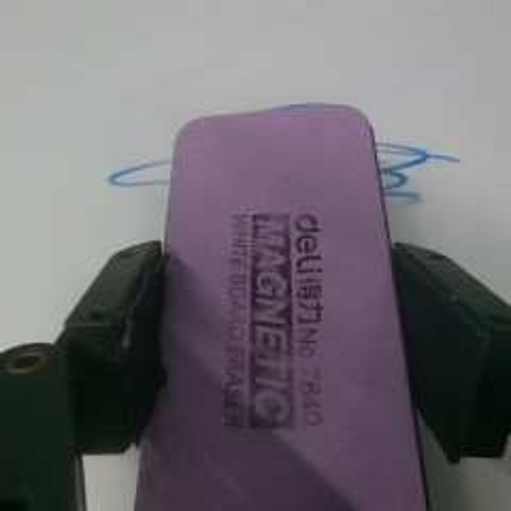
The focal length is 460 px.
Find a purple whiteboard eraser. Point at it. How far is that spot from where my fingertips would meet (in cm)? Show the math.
Where the fingertips would meet: pixel (265, 282), depth ≈ 11.2 cm
Purple whiteboard eraser: pixel (282, 431), depth ≈ 7.5 cm
Forward = object depth − fingertip depth = 7.5 − 11.2 = -3.7 cm
Right of the fingertips ≈ 0.0 cm
Down from the fingertips ≈ 2.2 cm
Total distance = √(forward² + right² + down²) = √((-3.7)² + 0.0² + 2.2²) = 4.3 cm
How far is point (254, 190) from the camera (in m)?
0.095
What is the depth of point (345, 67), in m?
0.163
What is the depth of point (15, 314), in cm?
13.9
